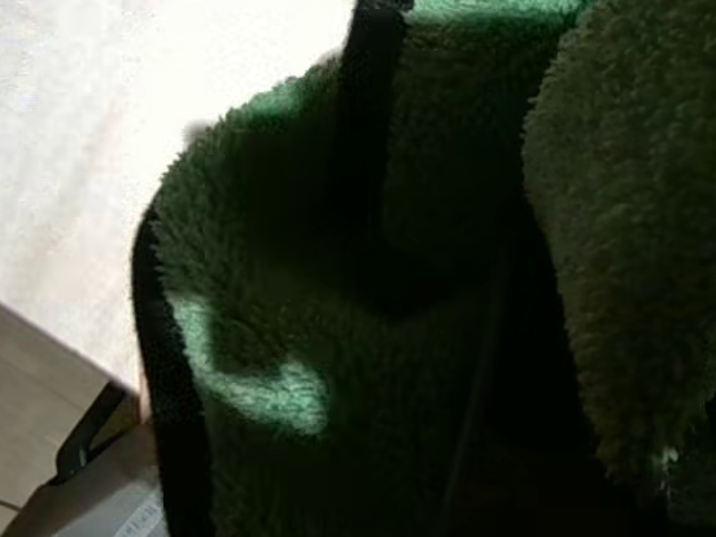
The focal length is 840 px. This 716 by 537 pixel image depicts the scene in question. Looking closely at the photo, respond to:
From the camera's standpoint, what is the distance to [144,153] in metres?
0.152

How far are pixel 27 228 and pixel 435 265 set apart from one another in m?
0.074

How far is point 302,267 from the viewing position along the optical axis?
0.129 m

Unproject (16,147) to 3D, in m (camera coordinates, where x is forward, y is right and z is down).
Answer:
(0.156, -0.056, -0.021)

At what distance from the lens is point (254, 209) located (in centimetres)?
13.1

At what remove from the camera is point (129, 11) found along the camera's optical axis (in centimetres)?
14.8

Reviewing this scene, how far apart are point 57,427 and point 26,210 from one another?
0.920 metres

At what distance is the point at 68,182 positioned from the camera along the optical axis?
156 millimetres

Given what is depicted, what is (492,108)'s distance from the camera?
120 millimetres

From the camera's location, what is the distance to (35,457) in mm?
1027

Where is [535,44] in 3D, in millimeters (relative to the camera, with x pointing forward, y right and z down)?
(117, 25, -32)

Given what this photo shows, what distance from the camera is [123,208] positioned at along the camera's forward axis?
155mm

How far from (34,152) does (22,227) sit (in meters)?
0.013

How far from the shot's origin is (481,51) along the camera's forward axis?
11.9 cm

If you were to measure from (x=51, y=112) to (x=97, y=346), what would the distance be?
1.61 inches

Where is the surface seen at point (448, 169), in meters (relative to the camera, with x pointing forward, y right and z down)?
(0.124, 0.013, -0.015)
